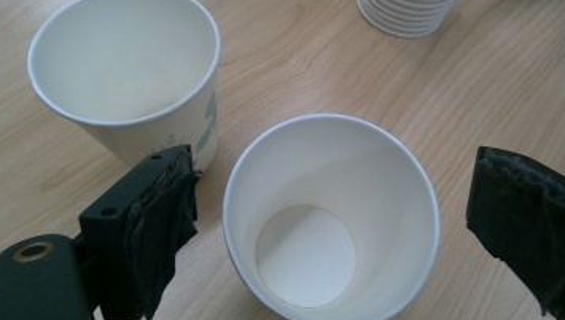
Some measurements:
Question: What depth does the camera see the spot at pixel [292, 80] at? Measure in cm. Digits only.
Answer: 23.4

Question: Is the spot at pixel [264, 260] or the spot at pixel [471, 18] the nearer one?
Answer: spot at pixel [264, 260]

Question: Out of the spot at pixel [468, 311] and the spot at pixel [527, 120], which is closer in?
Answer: spot at pixel [468, 311]

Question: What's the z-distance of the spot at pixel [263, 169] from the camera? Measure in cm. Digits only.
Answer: 13.6

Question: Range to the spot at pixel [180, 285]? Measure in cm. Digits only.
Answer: 17.2

